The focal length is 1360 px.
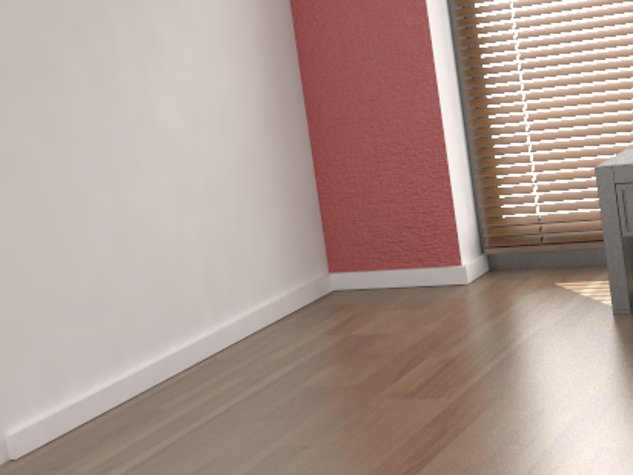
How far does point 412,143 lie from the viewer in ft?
15.5

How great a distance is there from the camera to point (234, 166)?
4.37 metres

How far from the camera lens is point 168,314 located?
3.95m

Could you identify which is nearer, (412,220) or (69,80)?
(69,80)

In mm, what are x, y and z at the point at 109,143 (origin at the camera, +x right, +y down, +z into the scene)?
(-572, -259, 3737)

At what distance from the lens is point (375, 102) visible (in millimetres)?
4746

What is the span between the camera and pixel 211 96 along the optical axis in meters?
4.27

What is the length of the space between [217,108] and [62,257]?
0.98 meters

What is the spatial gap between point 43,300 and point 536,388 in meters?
1.23

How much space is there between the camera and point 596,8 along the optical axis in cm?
462

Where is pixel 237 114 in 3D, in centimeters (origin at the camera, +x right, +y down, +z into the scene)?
(-26, -40, 441)

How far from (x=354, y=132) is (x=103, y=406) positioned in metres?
1.61

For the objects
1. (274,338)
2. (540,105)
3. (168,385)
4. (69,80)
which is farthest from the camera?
(540,105)

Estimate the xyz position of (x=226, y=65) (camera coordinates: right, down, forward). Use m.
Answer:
(-0.29, -0.55, 4.37)

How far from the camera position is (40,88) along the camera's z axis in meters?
3.47

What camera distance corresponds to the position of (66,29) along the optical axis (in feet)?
11.8

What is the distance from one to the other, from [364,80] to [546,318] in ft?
3.81

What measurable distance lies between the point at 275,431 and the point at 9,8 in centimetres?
124

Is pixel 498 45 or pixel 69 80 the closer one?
pixel 69 80

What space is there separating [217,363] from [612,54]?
1.68 meters

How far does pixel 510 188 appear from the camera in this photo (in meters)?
4.80

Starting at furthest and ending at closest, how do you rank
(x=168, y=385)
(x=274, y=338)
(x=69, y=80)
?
(x=274, y=338), (x=168, y=385), (x=69, y=80)
